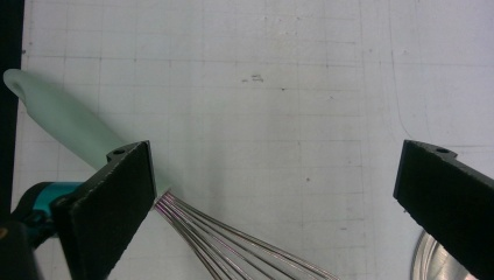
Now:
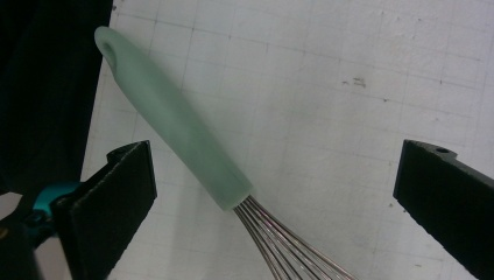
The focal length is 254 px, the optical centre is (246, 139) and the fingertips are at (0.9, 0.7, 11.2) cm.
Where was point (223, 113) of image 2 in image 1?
[139, 127]
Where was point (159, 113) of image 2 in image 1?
[75, 137]
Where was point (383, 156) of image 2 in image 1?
[291, 138]
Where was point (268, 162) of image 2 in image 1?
[188, 163]
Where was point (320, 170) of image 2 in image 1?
[238, 161]
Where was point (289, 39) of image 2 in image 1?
[188, 52]
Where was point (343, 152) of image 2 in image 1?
[254, 141]
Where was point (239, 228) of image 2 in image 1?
[166, 227]
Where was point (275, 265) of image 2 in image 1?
[208, 259]
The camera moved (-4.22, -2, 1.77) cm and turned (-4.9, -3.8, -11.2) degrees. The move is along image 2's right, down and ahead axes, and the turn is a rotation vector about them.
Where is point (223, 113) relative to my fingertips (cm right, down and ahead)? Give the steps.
In image 1: (139, 127)
Lens distortion: small
With the camera's turn undone = (139, 127) rotated by (4.9, 3.8, 11.2) degrees = (164, 87)
Parallax in x = 164 - 223 = -59 px
Pixels from centre = 164 - 246 = -82 px
Depth = (focal length · move right - pixels from centre · move ahead) / parallax = (254 · (-4.22) - (-82) · 1.77) / (-59) = (-1071.88 - (-145.14)) / (-59) = -926.74 / (-59) = 15.7 cm
Right of the camera = (x - centre x) · depth / focal length = (223 - 246) · 15.7 / 254 = -1.4 cm
Down from the camera = (y - centre y) · depth / focal length = (113 - 139) · 15.7 / 254 = -1.6 cm
Offset = (right, down, depth) - fingertips = (-1.4, -1.6, 15.7) - (0.9, 0.7, 11.2) = (-2.3, -2.3, 4.5) cm
Between the fingers? no
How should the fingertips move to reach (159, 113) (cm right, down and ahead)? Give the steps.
In image 1: (75, 137)
Lens distortion: small
With the camera's turn undone = (75, 137) rotated by (4.9, 3.8, 11.2) degrees = (102, 85)
Parallax in x = 102 - 159 = -57 px
Pixels from centre = 102 - 246 = -144 px
Depth = (focal length · move right - pixels from centre · move ahead) / parallax = (254 · (-4.22) - (-144) · 1.77) / (-57) = (-1071.88 - (-254.88)) / (-57) = -817 / (-57) = 14.3 cm
Right of the camera = (x - centre x) · depth / focal length = (159 - 246) · 14.3 / 254 = -4.9 cm
Down from the camera = (y - centre y) · depth / focal length = (113 - 139) · 14.3 / 254 = -1.5 cm
Offset = (right, down, depth) - fingertips = (-4.9, -1.5, 14.3) - (0.9, 0.7, 11.2) = (-5.8, -2.2, 3.1) cm
Between the fingers? no
